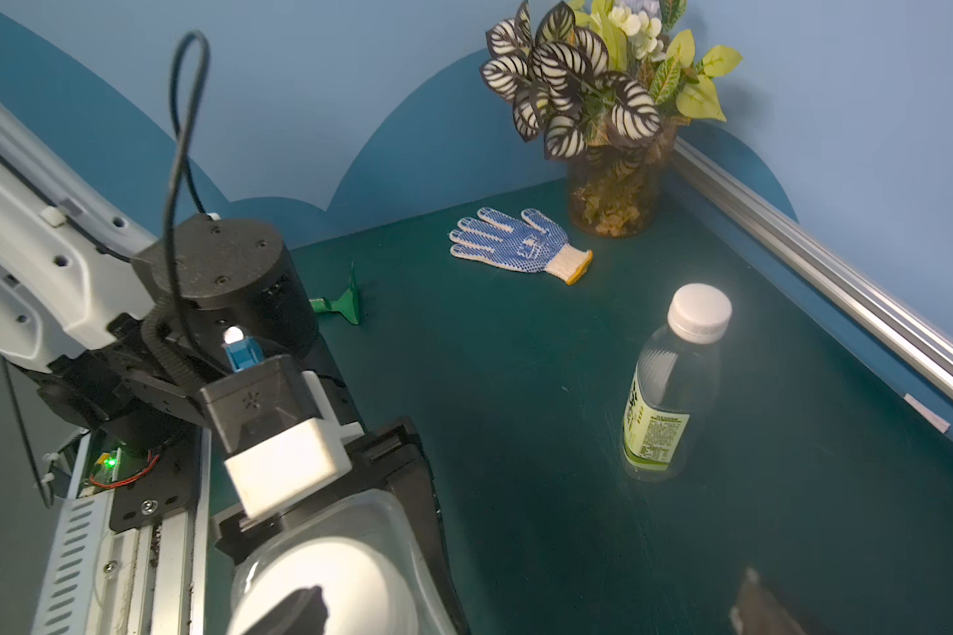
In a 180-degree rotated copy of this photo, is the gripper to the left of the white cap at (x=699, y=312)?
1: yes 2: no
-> 2
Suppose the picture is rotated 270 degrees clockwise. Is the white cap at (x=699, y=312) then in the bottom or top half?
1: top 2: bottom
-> 1
